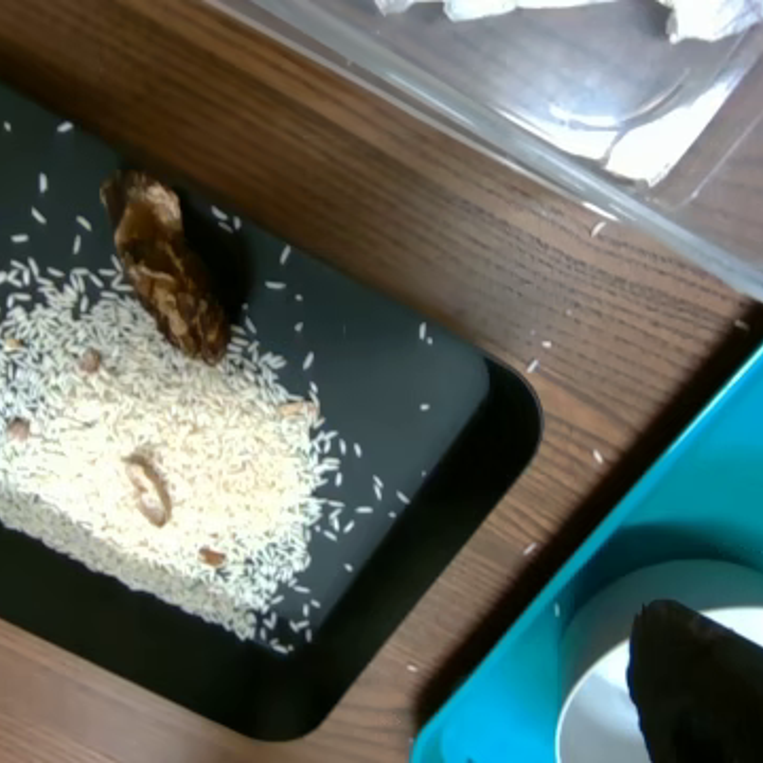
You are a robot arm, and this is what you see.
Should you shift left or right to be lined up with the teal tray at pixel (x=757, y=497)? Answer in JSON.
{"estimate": "right"}
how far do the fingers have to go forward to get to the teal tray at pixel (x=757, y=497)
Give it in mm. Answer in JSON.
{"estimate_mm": 146}
